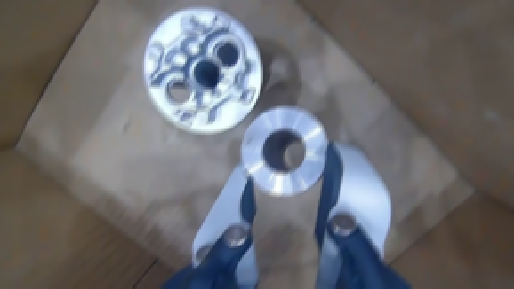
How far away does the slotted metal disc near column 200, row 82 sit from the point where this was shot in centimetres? 13.2
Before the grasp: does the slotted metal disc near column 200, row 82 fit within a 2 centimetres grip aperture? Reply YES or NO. NO
